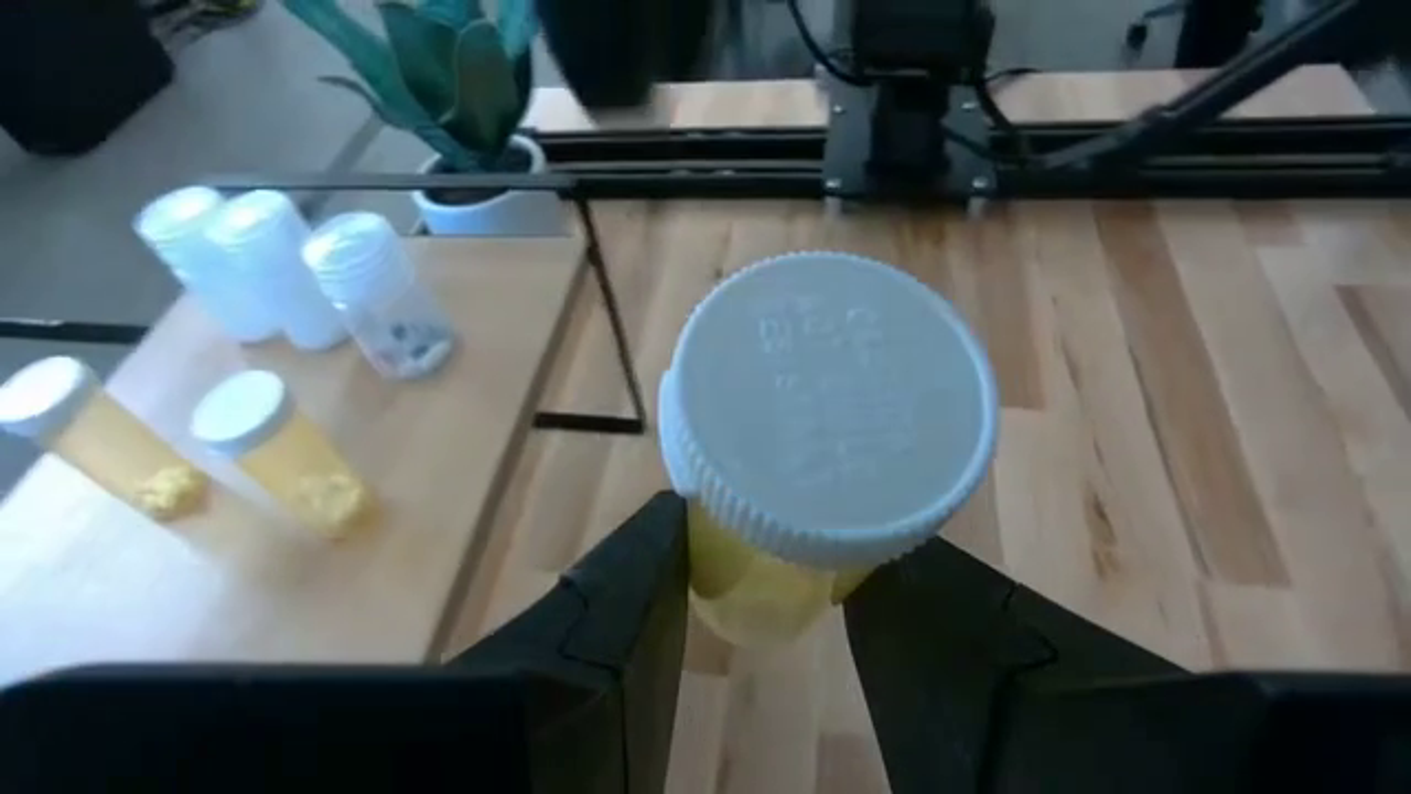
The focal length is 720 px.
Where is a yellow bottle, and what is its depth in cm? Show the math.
Location: (252, 426)
Edge pixels: (213, 388), (368, 512)
Apparent size = √((368 - 213)² + (512 - 388)²) = 198 px
True size ≈ 6.2 cm
Depth = focal length · true size / apparent size = 720 · 6.2 / 198 = 22.5 cm
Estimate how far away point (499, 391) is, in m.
0.277
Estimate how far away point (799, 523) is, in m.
0.058
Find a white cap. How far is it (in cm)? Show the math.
Location: (830, 395)
Edge pixels: (681, 335), (977, 483)
Apparent size = √((977 - 681)² + (483 - 335)²) = 331 px
True size ≈ 2.9 cm
Depth = focal length · true size / apparent size = 720 · 2.9 / 331 = 6.3 cm
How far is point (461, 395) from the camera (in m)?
0.277
